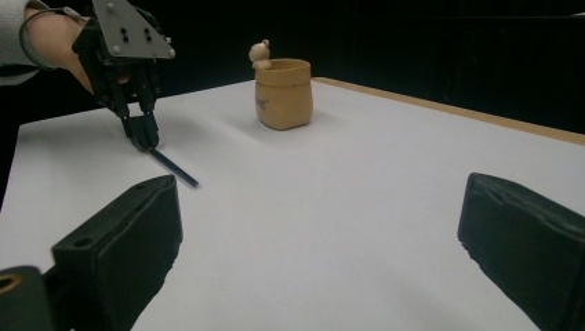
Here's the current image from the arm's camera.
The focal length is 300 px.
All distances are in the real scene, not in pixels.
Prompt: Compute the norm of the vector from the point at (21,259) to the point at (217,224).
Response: 0.13 m

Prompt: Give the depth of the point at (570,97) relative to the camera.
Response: 1.35 m

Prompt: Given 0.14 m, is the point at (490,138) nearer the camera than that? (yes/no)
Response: no

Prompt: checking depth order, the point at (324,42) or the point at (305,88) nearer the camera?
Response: the point at (305,88)

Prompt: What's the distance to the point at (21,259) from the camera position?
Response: 0.20 m

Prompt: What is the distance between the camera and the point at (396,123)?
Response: 0.40 m

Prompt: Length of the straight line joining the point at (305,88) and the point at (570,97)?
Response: 1.60 m

